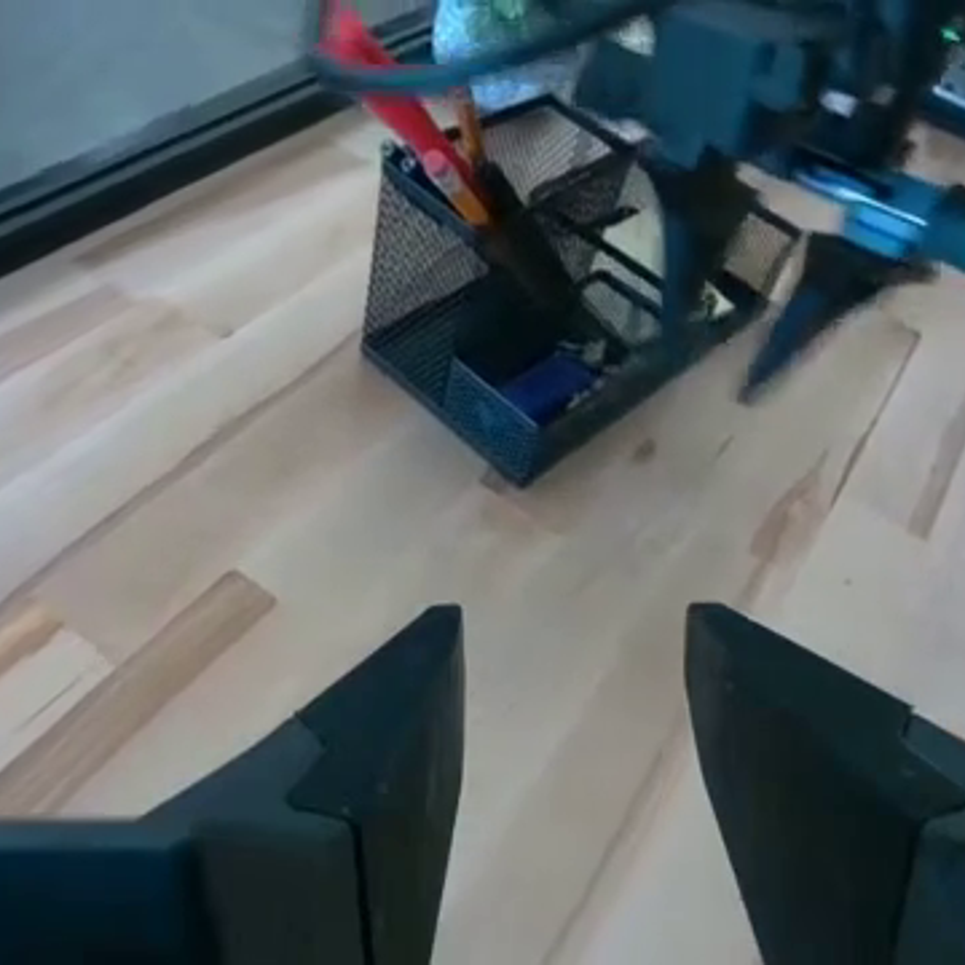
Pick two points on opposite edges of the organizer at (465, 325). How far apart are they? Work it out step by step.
True span ≈ 15.0 cm
Edge pixels: (379, 209), (682, 369)
Apparent span = √((682 − 379)² + (369 − 209)²) = 343 px
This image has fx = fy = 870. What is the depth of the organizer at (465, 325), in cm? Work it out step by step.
Depth = focal length × true span ÷ apparent span = 870 × 15.0 ÷ 343 = 38.0 cm
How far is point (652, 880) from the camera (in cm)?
26.3
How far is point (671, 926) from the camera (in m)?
0.256
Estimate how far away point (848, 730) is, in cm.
7.1
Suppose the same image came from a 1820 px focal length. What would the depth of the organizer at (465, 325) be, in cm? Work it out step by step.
Depth = focal length × true span ÷ apparent span = 1820 × 15.0 ÷ 343 = 79.6 cm
